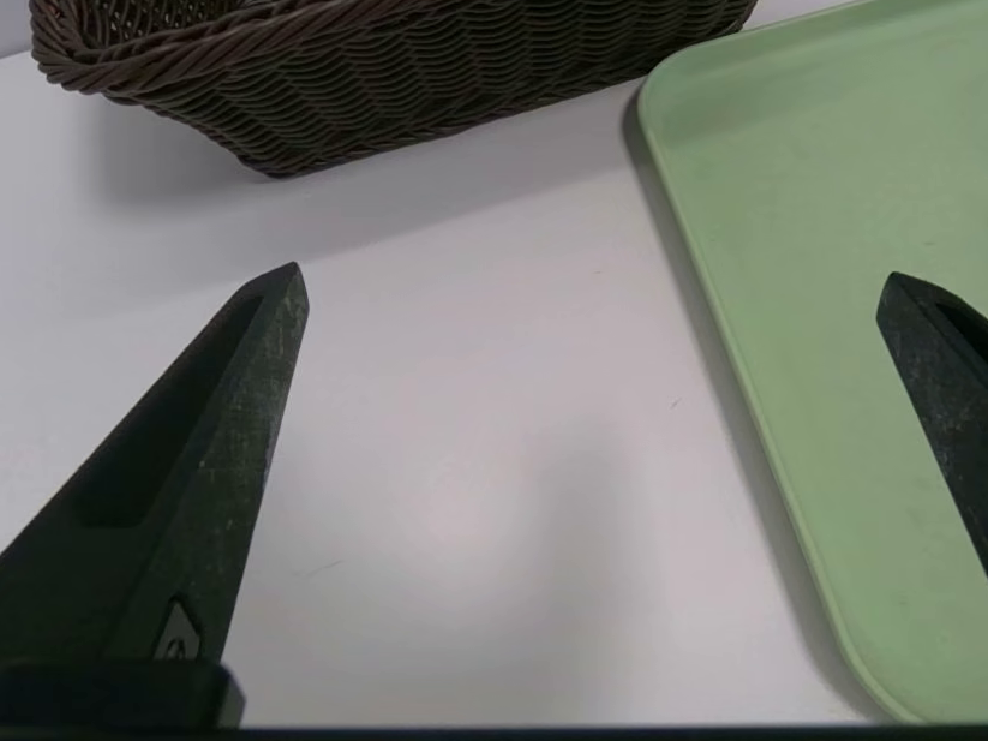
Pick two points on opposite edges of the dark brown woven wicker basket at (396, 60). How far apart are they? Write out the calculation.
True span: about 27.1 cm
Edges: (33, 26), (740, 26)
Apparent span = 740 - 33 = 707 px
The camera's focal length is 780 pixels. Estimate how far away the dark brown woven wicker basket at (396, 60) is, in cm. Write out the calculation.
Distance = focal length * true span / apparent span = 780 * 27.1 / 707 = 29.9 cm
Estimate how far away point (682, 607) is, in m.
0.228
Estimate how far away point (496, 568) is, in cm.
24.3
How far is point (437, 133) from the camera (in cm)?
34.6
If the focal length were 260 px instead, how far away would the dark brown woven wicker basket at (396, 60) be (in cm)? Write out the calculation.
Distance = focal length * true span / apparent span = 260 * 27.1 / 707 = 10.0 cm
